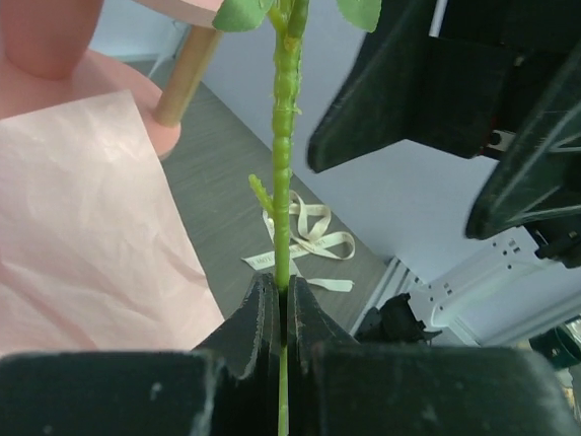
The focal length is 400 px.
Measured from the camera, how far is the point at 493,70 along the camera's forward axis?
0.174 metres

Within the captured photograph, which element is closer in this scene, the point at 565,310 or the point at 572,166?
the point at 572,166

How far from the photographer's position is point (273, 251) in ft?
2.370

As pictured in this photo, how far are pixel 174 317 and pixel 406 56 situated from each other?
14.58 inches

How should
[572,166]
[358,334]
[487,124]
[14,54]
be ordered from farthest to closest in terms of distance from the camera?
[358,334], [14,54], [487,124], [572,166]

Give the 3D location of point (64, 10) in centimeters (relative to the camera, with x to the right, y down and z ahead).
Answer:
(-19.7, -18.1, 34.8)

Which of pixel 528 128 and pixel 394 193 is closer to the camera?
pixel 528 128

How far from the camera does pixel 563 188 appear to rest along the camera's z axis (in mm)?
148

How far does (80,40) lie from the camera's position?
38.2cm

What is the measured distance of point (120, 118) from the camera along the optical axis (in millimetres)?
395

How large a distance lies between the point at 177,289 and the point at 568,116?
0.402 meters

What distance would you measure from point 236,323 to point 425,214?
2.782ft

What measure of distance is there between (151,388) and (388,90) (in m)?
0.168

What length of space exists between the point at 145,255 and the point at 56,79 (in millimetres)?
201

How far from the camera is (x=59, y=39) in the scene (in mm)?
369

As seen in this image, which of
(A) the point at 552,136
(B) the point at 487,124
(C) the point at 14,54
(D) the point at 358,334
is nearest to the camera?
(A) the point at 552,136

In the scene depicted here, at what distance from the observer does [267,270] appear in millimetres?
685

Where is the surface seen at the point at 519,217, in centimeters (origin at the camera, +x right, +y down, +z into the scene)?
(7.0, 0.0, 12.1)

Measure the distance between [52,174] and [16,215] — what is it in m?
0.049

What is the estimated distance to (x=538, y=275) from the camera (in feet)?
2.625

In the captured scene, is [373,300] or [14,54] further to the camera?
[373,300]

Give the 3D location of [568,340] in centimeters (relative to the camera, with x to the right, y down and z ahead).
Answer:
(66.6, 29.3, 93.6)

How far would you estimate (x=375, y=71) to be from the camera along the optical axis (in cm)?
16.1
